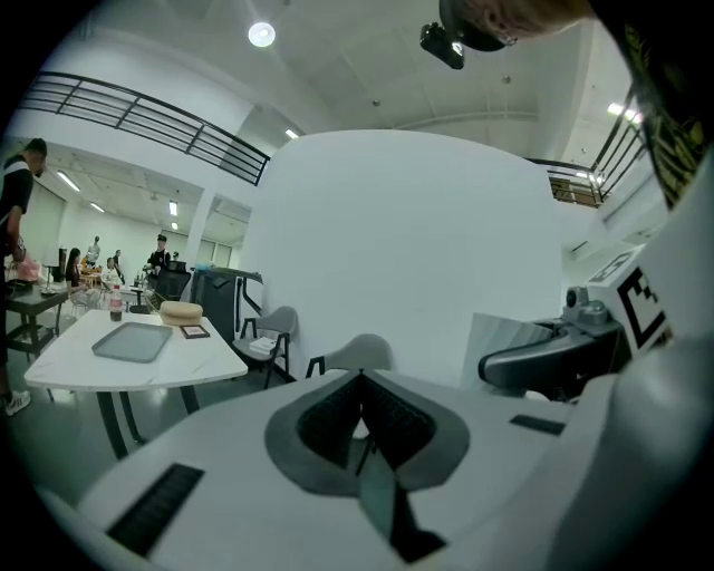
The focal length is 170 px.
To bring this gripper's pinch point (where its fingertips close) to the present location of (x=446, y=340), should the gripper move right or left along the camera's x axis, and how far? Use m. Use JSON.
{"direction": "right", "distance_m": 0.500}

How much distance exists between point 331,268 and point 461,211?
1.058 meters

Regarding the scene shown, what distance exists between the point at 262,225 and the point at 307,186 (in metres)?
1.015

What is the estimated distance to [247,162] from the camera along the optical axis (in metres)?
2.565

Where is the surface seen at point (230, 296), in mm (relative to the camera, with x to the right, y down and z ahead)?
(-1244, 80, 1405)

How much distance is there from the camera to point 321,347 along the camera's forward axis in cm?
136.4

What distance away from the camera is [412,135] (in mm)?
1171

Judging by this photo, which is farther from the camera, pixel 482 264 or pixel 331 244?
pixel 331 244

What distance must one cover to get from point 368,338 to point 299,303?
816 millimetres

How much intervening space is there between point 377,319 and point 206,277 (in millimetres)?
1590

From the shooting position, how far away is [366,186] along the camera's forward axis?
1350mm

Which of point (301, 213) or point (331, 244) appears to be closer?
point (331, 244)

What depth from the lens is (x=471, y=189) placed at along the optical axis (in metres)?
0.892

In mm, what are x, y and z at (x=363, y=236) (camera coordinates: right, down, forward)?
(32, -401, 1294)

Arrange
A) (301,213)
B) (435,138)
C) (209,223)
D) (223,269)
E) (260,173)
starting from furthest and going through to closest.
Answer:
1. (209,223)
2. (260,173)
3. (301,213)
4. (223,269)
5. (435,138)

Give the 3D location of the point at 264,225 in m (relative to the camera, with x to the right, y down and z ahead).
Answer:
(-1.411, -0.933, 2.262)

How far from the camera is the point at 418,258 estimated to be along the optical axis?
3.422ft

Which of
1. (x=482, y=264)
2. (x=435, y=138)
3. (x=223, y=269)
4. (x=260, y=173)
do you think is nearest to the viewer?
(x=482, y=264)

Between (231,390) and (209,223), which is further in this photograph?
(209,223)

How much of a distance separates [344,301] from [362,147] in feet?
5.196

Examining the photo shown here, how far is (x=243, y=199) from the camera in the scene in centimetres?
257.4

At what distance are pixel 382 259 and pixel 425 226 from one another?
370mm

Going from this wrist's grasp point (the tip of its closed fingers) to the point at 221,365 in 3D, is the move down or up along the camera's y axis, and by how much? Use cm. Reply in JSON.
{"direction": "down", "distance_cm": 20.2}

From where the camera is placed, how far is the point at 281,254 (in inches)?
73.63

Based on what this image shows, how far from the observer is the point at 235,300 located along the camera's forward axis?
1454 millimetres

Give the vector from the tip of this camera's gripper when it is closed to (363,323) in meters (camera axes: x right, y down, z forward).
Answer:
(0.021, 0.206, 1.079)

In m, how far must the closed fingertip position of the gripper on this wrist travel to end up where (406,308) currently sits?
0.981
